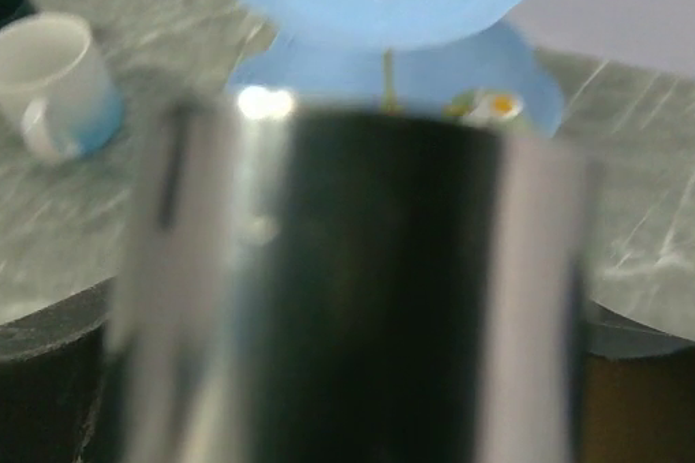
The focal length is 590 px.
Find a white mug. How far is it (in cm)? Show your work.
Pixel: (66, 122)
Endpoints: (17, 20), (78, 154)
Size in pixels = √((78 - 17)² + (154 - 20)²) = 147 px
Actual size ≈ 12.1 cm
Distance = focal length · actual size / size in pixels = 590 · 12.1 / 147 = 48.6 cm
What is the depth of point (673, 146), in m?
0.480
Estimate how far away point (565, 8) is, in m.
0.538
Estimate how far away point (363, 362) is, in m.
0.075
